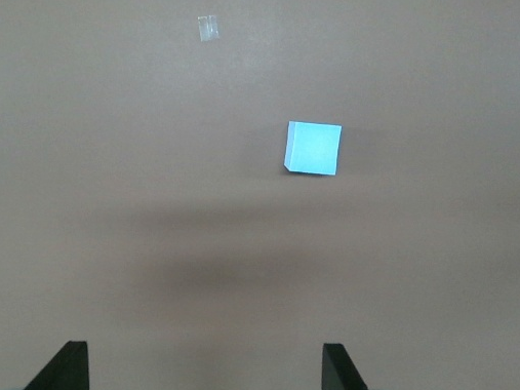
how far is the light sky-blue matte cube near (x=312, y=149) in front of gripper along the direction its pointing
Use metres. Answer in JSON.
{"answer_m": 0.358}

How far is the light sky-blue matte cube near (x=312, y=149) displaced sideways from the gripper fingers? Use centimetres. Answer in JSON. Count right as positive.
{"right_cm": 11.3}

